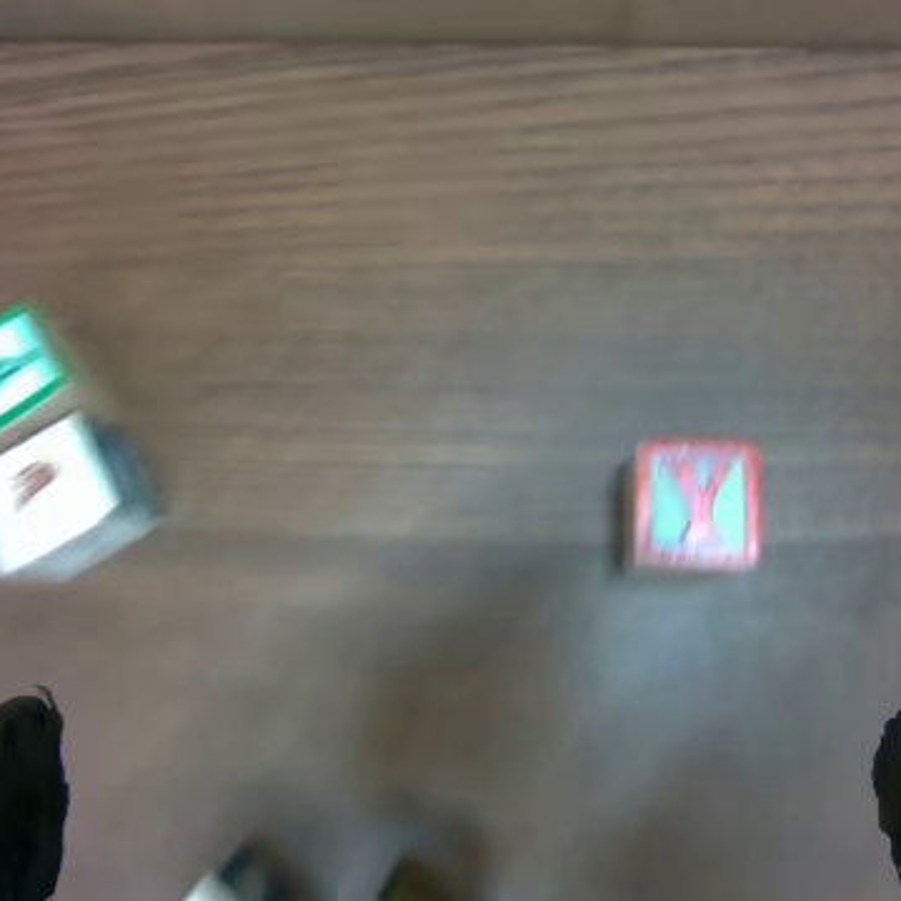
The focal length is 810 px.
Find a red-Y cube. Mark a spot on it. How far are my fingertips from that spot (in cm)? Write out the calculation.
Where the fingertips would meet: at (489, 744), depth ≈ 9.5 cm
Red-Y cube: at (694, 474), depth ≈ 19.8 cm
Ahead = object depth - fingertip depth = 19.8 - 9.5 = 10.3 cm
Right of the fingertips ≈ 5.0 cm
Down from the fingertips ≈ -2.8 cm
Straight-line distance = √(ahead² + right² + down²) = √(10.3² + 5.0² + (-2.8)²) = 11.8 cm
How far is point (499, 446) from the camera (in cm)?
23.5
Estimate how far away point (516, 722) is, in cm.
21.7
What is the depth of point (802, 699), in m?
0.21
